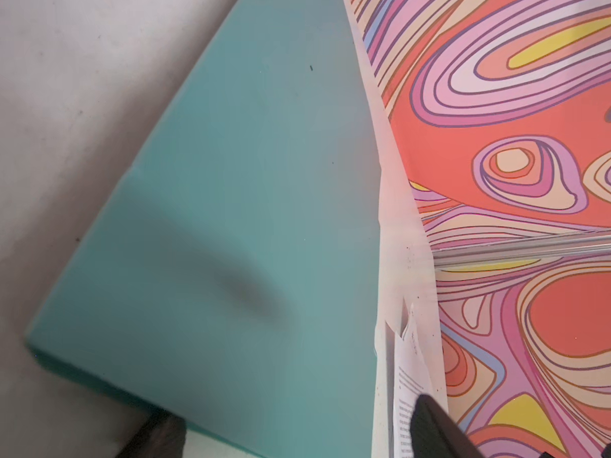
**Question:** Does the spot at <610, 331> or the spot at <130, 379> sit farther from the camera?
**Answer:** spot at <610, 331>

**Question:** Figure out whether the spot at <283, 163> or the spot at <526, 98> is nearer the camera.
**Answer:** spot at <283, 163>

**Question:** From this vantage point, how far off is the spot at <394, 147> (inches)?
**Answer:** 21.5

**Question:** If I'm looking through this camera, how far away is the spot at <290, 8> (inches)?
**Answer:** 8.5

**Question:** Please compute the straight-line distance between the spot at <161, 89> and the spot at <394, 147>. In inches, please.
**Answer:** 19.0

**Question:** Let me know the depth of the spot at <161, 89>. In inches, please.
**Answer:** 4.2

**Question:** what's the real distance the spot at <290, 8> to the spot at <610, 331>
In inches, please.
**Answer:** 32.0

